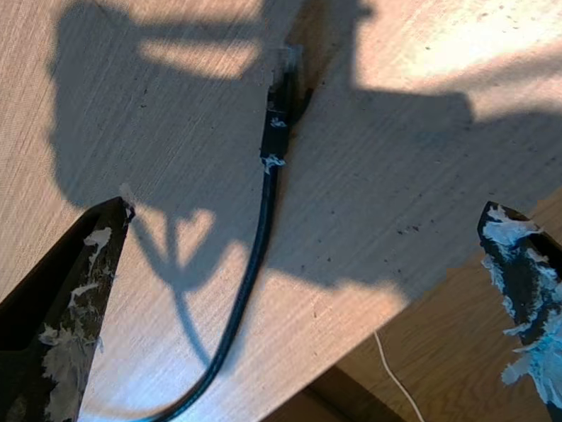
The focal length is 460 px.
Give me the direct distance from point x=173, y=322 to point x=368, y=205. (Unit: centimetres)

Around 13.1 centimetres.

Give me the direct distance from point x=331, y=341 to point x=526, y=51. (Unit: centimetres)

Around 14.9 centimetres.

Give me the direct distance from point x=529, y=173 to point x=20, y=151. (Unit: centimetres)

Around 23.1 centimetres.

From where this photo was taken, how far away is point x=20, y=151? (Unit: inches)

The camera is 9.0 inches from point x=20, y=151.

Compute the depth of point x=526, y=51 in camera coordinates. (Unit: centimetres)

15.7 centimetres.

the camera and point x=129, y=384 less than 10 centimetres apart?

No

